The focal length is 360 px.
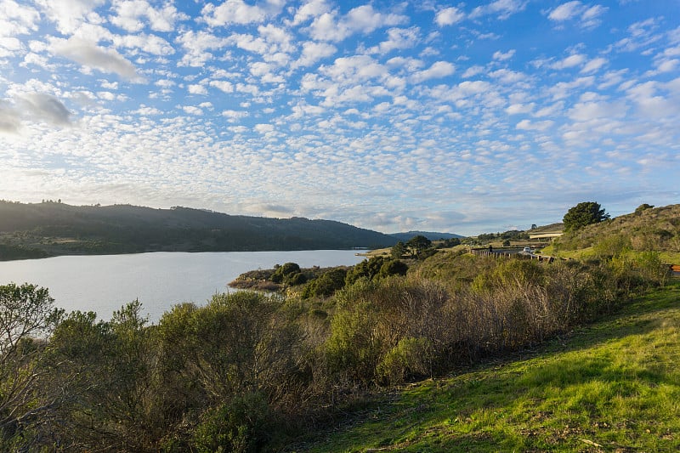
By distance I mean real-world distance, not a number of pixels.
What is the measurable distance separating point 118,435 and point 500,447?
7.89 meters

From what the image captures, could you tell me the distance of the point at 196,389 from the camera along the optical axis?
919cm

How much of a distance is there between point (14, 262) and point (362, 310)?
265 ft

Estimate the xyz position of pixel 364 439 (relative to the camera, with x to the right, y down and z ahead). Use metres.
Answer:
(0.48, 4.26, 7.14)

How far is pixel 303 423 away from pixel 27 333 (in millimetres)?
6136

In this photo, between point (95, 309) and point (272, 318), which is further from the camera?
point (95, 309)

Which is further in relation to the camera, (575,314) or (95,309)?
(95,309)

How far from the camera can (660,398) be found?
236 inches

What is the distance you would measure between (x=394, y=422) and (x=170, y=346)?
5.72 m

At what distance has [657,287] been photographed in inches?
690

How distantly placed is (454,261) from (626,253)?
1661 cm

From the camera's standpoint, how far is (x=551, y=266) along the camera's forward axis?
1923 centimetres

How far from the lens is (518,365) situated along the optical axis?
10.1 meters

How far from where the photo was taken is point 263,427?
8039 mm

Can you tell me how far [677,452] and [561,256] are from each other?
34.1 meters

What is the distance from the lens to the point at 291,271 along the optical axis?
185 feet

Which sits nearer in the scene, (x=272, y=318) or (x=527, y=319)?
(x=272, y=318)

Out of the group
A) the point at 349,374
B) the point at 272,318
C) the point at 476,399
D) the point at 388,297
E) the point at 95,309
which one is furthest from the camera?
the point at 95,309

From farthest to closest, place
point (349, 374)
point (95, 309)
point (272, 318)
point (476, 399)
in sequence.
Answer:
point (95, 309), point (349, 374), point (272, 318), point (476, 399)

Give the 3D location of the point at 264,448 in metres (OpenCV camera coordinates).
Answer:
(-1.65, 4.87, 7.86)

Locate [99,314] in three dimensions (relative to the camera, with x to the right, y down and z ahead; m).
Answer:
(-18.85, 6.94, 28.08)

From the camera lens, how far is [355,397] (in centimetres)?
959

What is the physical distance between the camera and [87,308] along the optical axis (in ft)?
98.7
